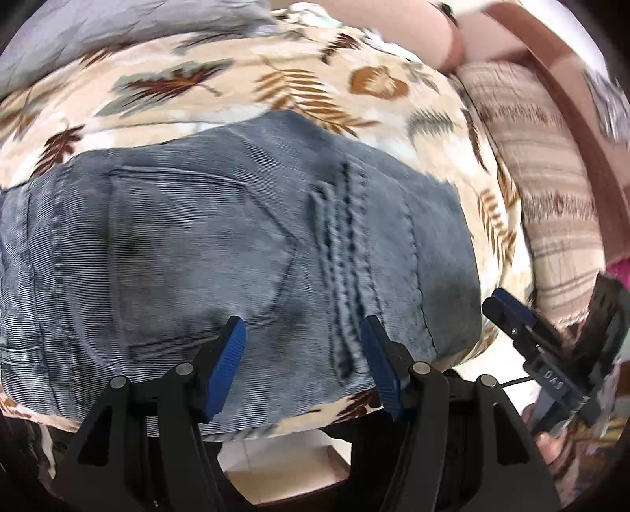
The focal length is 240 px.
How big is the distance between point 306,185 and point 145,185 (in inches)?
4.60

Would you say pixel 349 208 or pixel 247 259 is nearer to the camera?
pixel 247 259

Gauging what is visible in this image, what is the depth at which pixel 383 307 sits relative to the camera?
16.9 centimetres

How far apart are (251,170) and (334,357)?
5.62 inches

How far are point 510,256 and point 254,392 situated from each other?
418 millimetres

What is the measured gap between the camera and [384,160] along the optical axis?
0.208 metres

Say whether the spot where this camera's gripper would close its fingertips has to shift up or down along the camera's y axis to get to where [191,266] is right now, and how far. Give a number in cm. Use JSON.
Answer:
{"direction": "up", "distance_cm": 3.0}

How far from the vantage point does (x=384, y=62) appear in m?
0.361

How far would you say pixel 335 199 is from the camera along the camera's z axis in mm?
180

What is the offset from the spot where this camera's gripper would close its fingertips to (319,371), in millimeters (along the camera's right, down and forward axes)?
(11, 40, 16)

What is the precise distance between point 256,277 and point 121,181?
10.5 centimetres

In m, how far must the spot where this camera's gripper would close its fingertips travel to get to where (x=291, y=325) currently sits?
0.023

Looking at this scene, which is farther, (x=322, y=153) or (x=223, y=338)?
(x=322, y=153)

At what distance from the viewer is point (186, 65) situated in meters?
0.210

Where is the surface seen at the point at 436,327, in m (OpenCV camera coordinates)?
(0.117, 0.061, 0.184)

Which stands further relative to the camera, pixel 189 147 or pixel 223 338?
pixel 189 147

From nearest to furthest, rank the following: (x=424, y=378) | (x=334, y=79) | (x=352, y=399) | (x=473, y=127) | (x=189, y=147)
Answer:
(x=424, y=378) < (x=189, y=147) < (x=352, y=399) < (x=334, y=79) < (x=473, y=127)

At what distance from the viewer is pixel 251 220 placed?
0.516 feet

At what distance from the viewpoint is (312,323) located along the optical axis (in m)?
0.156

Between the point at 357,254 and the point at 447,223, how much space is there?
0.123 metres

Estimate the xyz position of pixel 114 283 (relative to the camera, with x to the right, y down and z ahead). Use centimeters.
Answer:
(-9.7, 1.3, 9.6)

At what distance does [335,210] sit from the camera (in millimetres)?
179

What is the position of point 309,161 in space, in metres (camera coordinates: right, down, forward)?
(0.004, -0.078, 0.185)

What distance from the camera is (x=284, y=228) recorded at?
16.8cm

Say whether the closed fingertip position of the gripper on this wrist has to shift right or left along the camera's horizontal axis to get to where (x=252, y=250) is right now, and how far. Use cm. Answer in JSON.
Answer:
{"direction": "left", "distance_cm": 3.3}

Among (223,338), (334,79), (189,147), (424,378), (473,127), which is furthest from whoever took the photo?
(473,127)

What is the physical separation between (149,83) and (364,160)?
10.55 inches
